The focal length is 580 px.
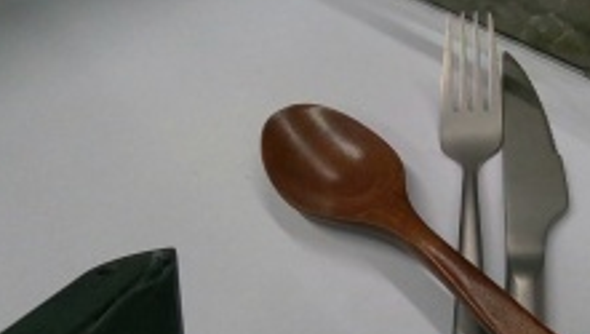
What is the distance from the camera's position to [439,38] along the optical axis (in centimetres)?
26.6

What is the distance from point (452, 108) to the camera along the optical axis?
22.4cm

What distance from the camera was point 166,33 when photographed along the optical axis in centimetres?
33.3

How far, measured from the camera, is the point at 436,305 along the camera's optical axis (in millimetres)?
160

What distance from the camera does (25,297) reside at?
0.208m

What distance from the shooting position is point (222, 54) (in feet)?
0.988

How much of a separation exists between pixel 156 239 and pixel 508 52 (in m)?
0.161

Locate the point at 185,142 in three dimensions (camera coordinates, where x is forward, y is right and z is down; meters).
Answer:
(0.253, -0.043, -0.009)

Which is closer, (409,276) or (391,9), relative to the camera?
(409,276)

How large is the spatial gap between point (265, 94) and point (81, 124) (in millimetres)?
85

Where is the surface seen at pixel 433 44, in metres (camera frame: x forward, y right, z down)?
(0.263, 0.064, -0.056)

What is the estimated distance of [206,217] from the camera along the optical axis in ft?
0.705

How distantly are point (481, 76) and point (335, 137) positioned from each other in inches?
3.03

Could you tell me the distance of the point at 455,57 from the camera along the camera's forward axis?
25.0 centimetres

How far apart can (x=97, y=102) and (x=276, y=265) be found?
0.148m

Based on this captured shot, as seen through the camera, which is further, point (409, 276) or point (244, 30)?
point (244, 30)

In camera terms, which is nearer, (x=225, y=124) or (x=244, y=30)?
(x=225, y=124)

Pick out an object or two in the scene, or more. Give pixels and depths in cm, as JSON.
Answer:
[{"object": "spoon", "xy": [463, 279], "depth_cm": 14.8}]
